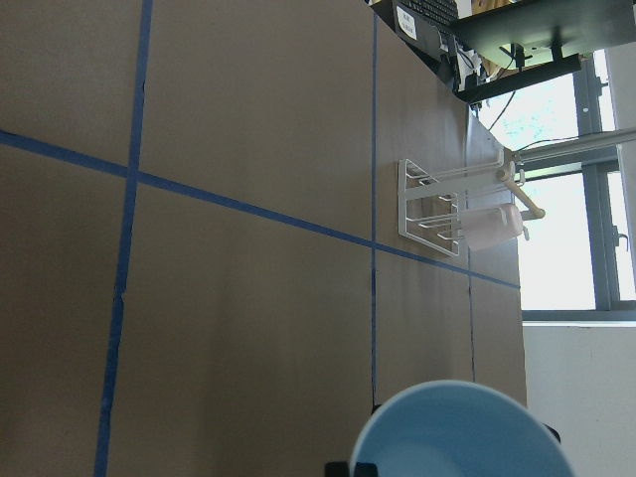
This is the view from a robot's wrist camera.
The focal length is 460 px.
**For my depth test, please say which of the spot at (534, 79) and the spot at (177, 248) is the farther object.**
the spot at (534, 79)

**Roughly how far is the spot at (376, 120) from the spot at (412, 91) in the actual scene?**
6.8 inches

**The spot at (161, 452) or the spot at (412, 91), which one's closer?**
the spot at (161, 452)

**Answer this for the image: the spot at (376, 120) closer to the camera than the spot at (97, 432)? Write 1 for yes and 0 for no.**
0

**depth of the spot at (30, 196)**
12.9 inches

**how far is it the spot at (177, 248) to the spot at (161, 452)**
6.9 inches

**Please estimate how far the spot at (30, 196) lies from the spot at (97, 432).**
7.2 inches

